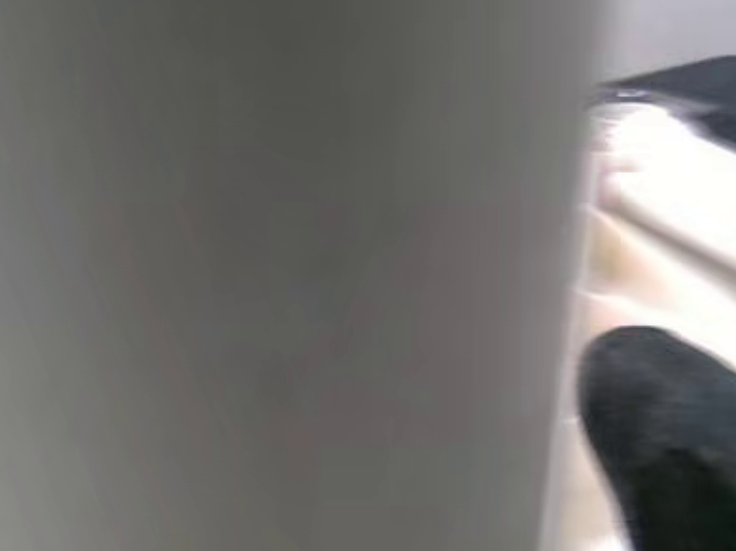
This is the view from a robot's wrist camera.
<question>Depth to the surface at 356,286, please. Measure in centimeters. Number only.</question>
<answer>4.8</answer>
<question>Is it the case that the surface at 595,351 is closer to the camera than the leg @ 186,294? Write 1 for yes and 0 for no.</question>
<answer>0</answer>
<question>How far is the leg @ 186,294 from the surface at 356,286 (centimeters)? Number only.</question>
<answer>1.1</answer>
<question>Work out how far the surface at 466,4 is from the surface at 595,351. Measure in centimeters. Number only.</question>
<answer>5.8</answer>
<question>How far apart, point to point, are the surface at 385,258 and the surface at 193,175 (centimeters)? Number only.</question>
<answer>1.3</answer>
